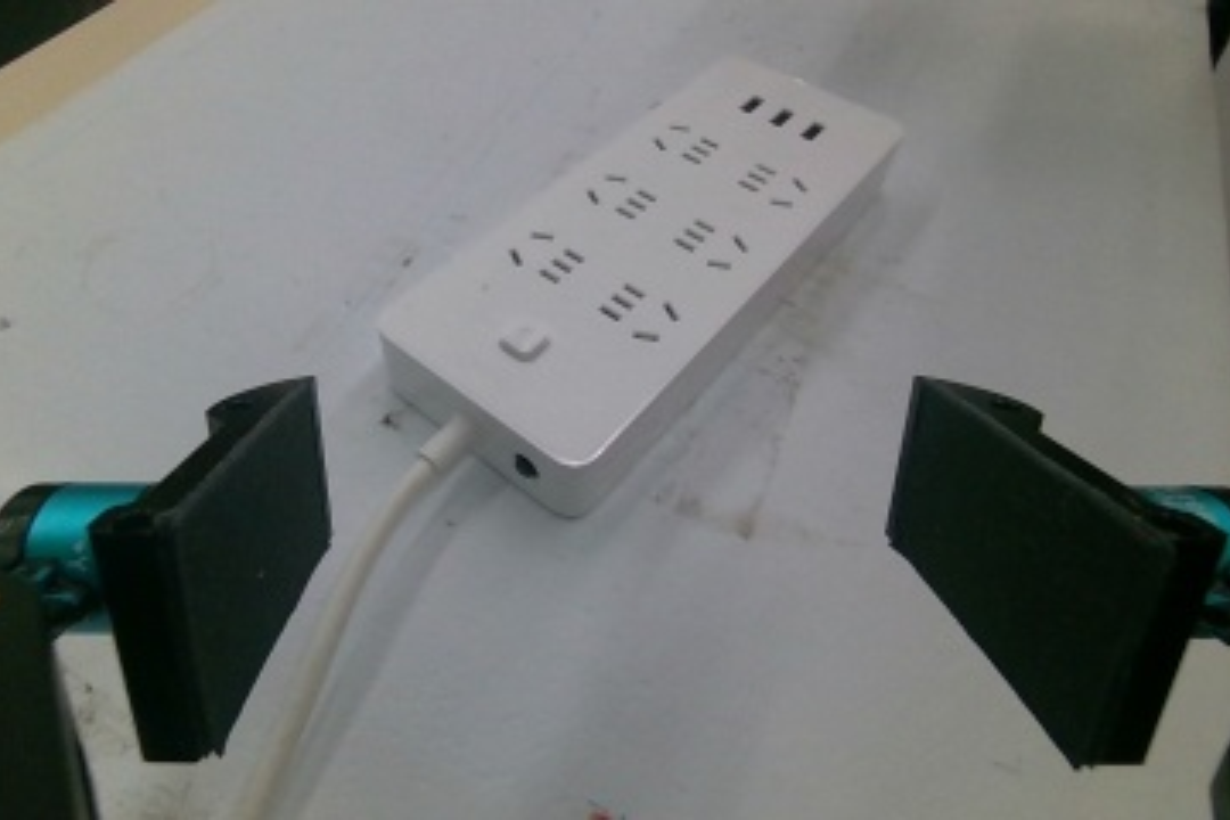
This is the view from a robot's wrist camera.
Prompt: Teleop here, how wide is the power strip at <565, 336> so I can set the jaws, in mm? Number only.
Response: 92

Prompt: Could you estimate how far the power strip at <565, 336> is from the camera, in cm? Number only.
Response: 23.1

